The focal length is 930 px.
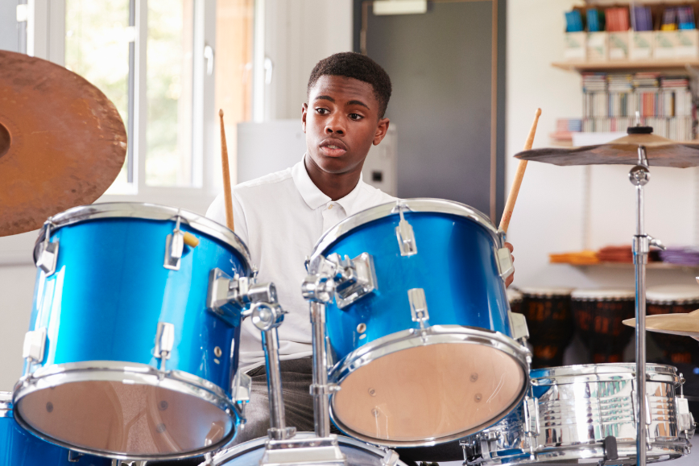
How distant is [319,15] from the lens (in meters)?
4.99

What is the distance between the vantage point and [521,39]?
479cm

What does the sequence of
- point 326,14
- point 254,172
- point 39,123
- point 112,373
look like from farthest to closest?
point 326,14 > point 254,172 > point 39,123 > point 112,373

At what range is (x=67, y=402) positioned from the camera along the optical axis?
4.94ft

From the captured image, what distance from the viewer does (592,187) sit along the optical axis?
4713 millimetres

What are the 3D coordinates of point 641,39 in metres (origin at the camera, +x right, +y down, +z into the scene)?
(1.38, -0.91, 4.45)

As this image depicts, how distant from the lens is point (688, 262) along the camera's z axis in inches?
171

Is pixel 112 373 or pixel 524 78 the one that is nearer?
pixel 112 373

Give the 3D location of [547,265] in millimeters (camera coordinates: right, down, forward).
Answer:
(1001, 167, 4773)

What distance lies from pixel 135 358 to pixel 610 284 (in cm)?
369

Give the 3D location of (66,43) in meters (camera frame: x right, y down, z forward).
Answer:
(-1.13, -0.76, 3.63)

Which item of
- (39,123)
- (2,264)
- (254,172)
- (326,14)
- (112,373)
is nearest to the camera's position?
(112,373)

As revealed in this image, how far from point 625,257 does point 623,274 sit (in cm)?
23

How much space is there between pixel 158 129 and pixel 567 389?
2766 millimetres

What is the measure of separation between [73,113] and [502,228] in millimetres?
844

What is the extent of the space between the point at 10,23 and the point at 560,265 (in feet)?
9.39

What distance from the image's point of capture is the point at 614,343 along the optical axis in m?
4.33

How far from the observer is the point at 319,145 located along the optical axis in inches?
86.6

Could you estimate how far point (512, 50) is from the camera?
480 centimetres

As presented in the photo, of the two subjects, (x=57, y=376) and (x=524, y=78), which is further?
(x=524, y=78)

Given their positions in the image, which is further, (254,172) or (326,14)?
(326,14)

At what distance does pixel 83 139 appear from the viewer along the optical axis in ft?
5.41

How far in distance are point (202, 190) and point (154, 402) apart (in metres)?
2.90
